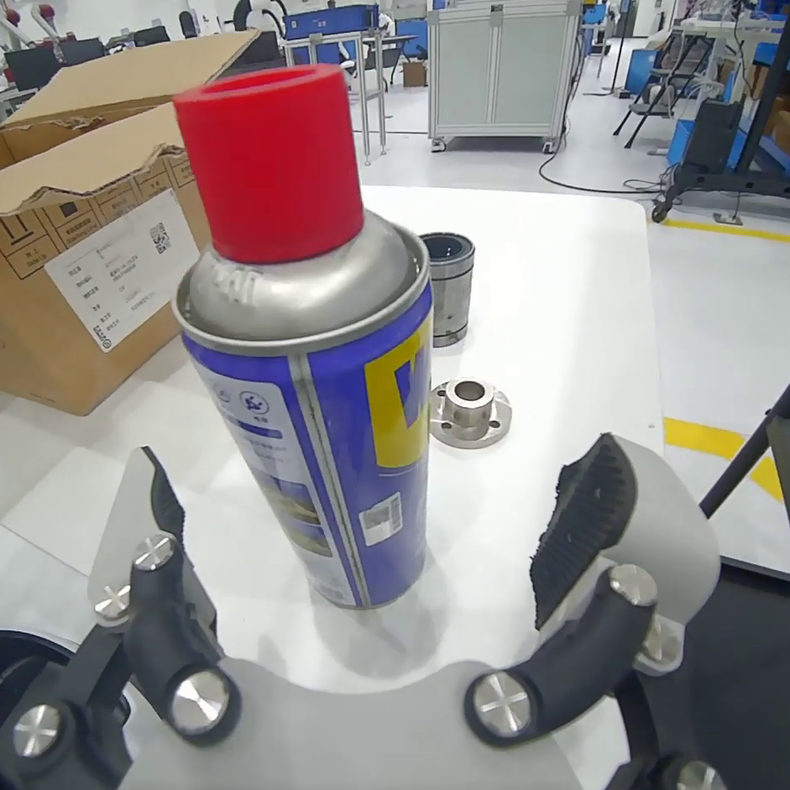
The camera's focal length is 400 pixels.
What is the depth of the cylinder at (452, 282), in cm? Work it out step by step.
Physical size ≈ 8.0 cm
Edges: (446, 232), (459, 340)
Size in pixels = √((459 − 446)² + (340 − 232)²) = 109 px
Distance = focal length × physical size / size in pixels = 400 × 8.0 / 109 = 29.4 cm
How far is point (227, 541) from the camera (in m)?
0.221
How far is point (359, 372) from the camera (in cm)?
8.7
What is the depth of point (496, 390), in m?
0.276
